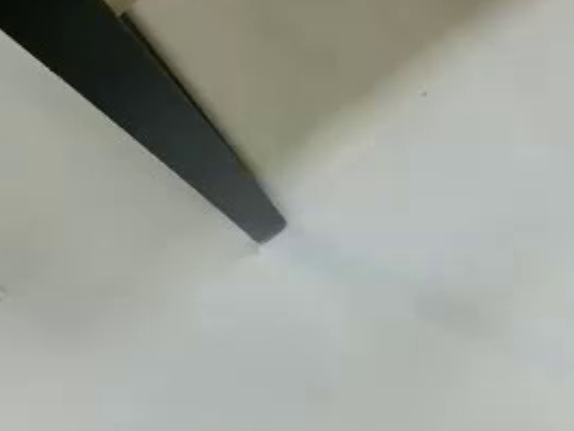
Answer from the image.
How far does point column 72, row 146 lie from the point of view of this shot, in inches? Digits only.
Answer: 10.5
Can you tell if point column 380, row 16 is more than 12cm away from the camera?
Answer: Yes
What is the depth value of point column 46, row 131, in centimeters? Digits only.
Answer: 27.0
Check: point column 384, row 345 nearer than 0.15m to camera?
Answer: No
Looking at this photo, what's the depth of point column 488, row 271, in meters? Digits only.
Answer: 0.240
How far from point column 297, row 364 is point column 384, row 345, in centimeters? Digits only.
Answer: 2.8
